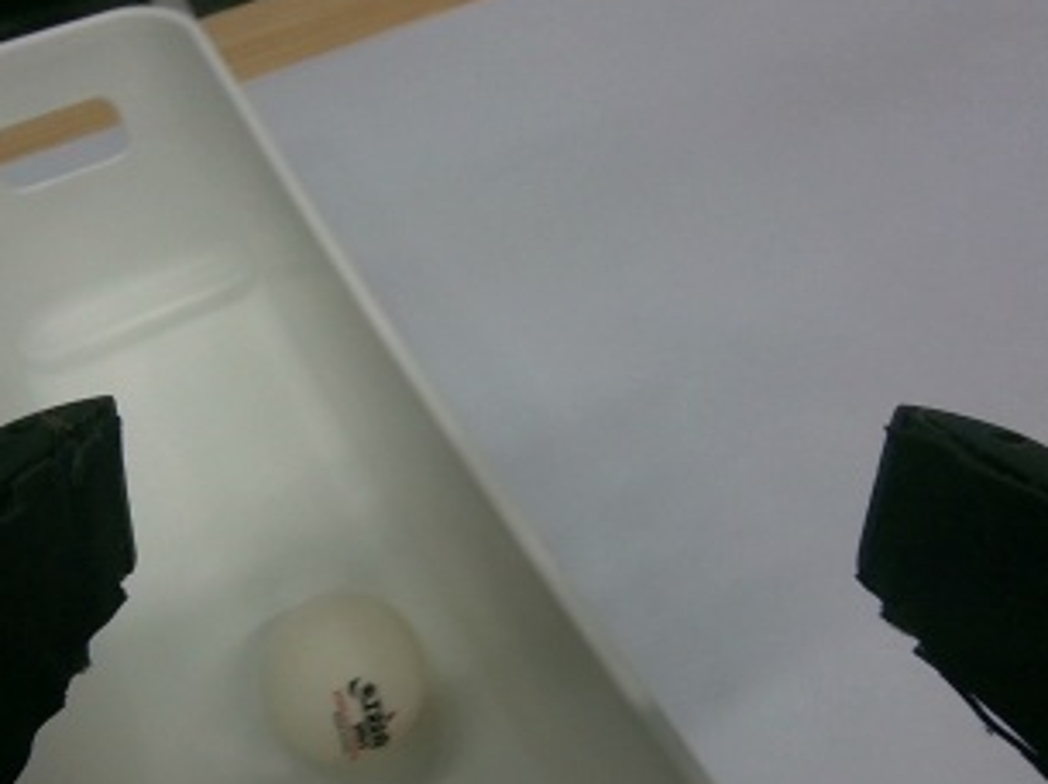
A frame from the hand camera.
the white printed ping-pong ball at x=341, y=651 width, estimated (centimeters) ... 4
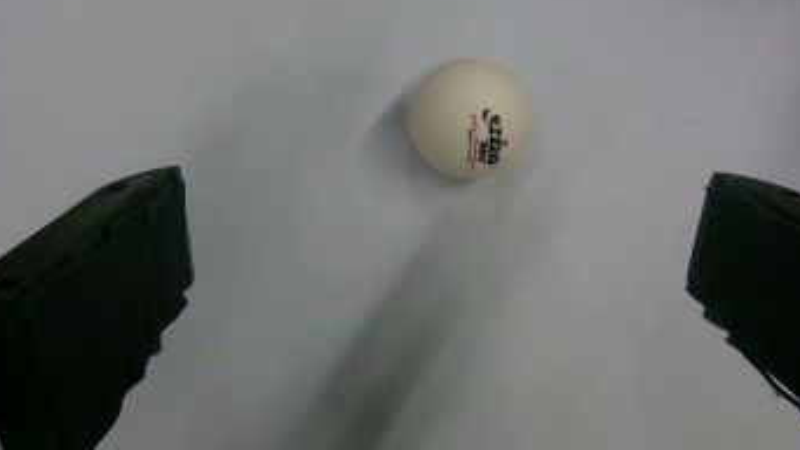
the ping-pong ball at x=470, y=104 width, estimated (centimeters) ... 4
